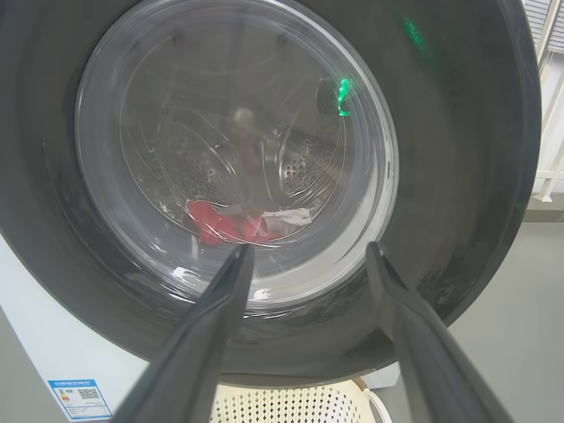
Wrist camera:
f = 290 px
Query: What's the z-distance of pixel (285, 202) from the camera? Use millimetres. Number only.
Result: 430
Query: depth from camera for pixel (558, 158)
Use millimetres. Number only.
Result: 1309
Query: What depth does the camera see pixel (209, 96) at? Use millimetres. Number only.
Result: 347
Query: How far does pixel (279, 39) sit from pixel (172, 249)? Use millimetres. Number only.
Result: 282
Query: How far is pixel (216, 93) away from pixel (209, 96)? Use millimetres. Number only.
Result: 10
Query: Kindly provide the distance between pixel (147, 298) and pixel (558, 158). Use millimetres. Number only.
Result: 1886
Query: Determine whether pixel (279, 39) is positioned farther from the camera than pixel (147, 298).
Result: No.
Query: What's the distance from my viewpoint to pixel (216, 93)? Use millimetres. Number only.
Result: 344
